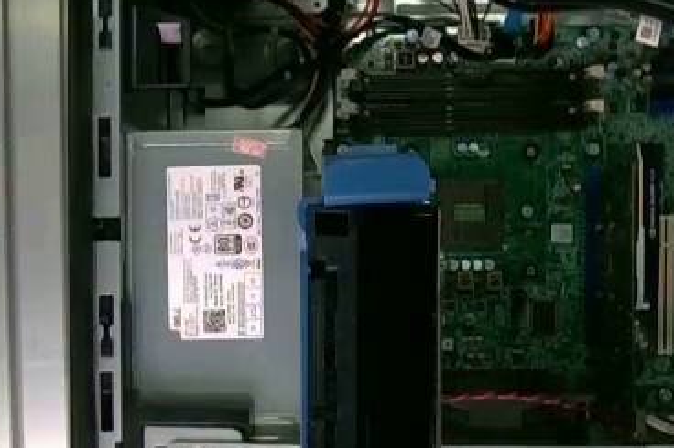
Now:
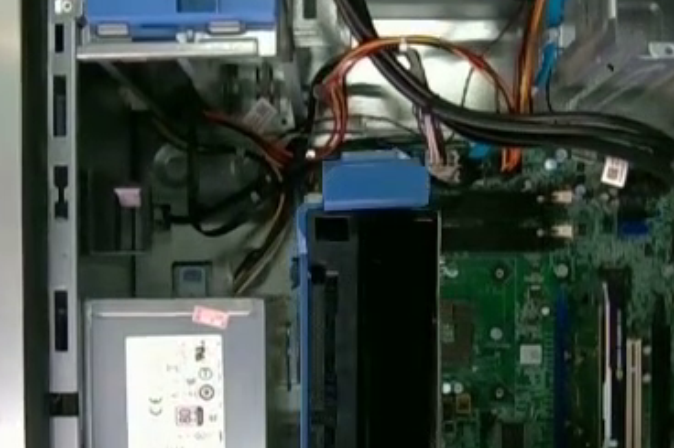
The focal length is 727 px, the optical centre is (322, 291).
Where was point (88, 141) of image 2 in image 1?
out of view
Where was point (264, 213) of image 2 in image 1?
[297, 93]
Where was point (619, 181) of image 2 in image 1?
[653, 42]
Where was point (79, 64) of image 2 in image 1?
out of view
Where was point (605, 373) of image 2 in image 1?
[638, 232]
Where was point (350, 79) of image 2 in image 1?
out of view
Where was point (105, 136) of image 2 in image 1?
out of view
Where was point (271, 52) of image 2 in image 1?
out of view
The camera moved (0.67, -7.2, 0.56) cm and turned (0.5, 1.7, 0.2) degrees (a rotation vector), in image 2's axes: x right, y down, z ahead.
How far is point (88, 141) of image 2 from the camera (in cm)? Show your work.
Match in image 1: out of view, so can't triangulate
Estimated depth ≈ 33.0 cm
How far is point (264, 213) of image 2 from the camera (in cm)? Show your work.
Match in image 1: (297, 93)
Lens distortion: small
Without the rotation = (297, 93) rotated by (-0.5, -1.7, -0.2) degrees = (275, 100)
Shift in y = 100 − 213 = -113 px
Pixels from centre = 100 − 291 = -191 px
Depth = (focal length × move down − pixels from centre × move ahead) ÷ shift = (727 × (-7.2) − (-191) × 0.56) ÷ (-113) = (-5234.4 − (-106.96)) ÷ (-113) = -5127.44 ÷ (-113) = 45.4 cm
